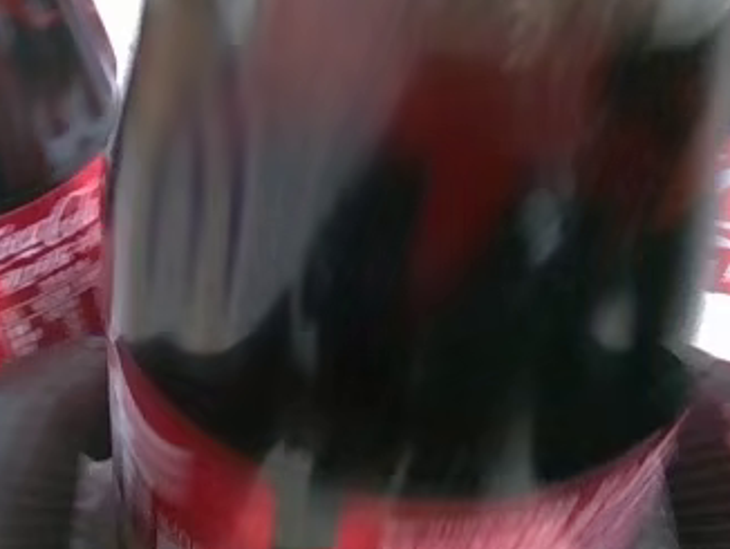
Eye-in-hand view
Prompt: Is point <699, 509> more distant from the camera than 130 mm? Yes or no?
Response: No

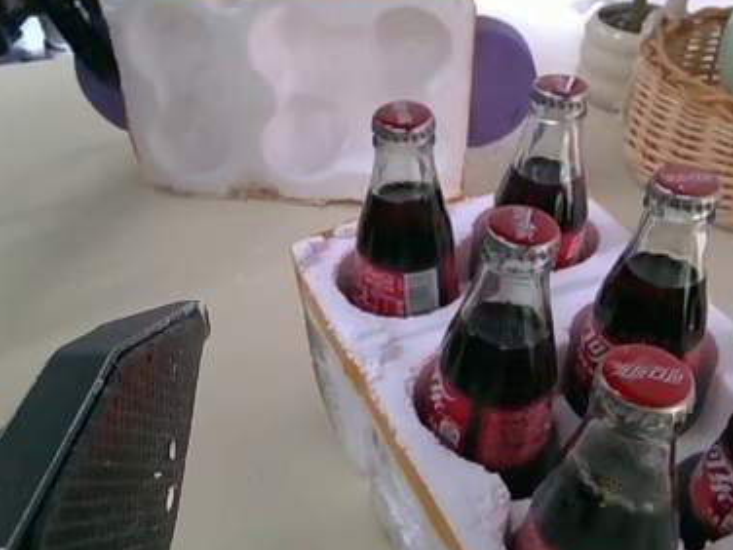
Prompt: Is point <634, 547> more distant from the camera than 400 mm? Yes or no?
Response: No

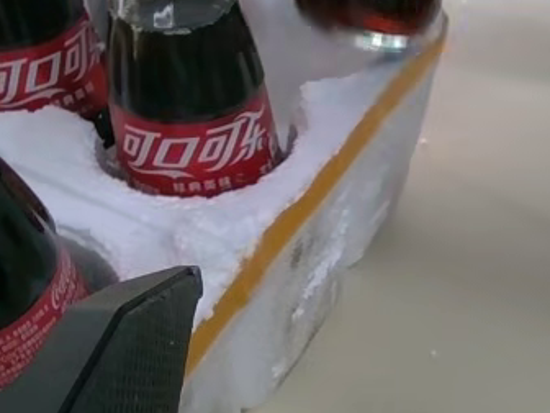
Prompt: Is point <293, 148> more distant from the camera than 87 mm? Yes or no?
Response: Yes

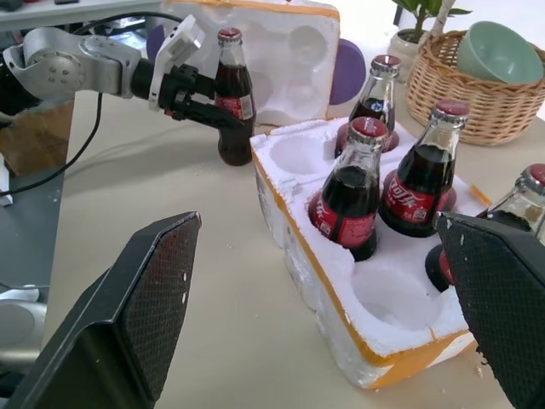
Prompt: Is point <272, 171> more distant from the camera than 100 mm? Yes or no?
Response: Yes

